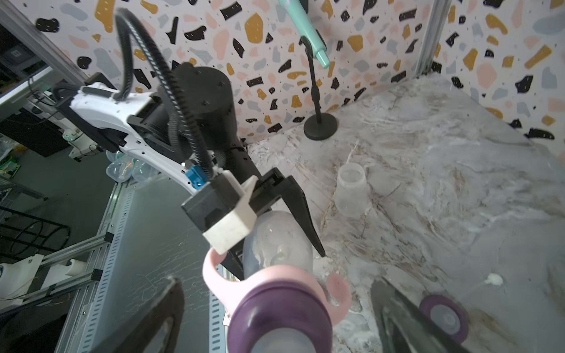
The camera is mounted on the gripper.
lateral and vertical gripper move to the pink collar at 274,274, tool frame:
left by 0.3 cm, down by 2.2 cm
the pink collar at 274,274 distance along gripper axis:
2.4 cm
